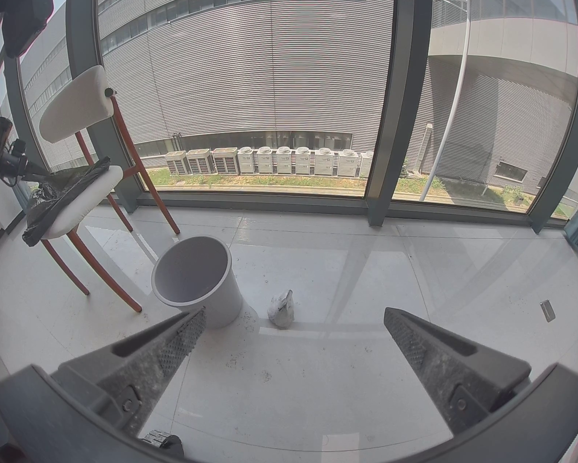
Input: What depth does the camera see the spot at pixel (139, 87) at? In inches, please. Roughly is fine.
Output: ~25 in.
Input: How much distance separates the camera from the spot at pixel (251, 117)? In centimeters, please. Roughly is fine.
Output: ~72 cm.
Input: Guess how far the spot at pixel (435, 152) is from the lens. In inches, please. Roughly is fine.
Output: ~28 in.
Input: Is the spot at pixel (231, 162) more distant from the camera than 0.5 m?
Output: Yes.
